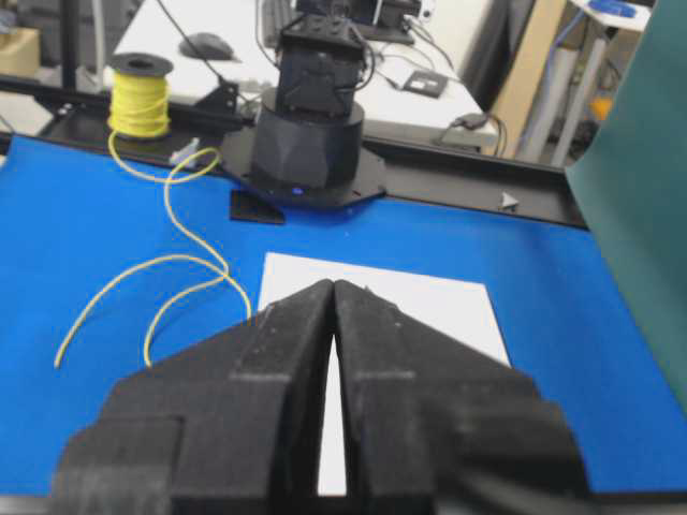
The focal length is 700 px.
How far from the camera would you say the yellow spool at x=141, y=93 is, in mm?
854 mm

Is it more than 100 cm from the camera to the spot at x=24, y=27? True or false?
true

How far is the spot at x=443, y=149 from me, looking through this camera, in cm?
101.0 cm

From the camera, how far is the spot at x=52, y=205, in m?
0.721 m

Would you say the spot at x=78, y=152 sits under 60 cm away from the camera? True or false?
false

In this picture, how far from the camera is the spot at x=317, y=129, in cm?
73.3 cm

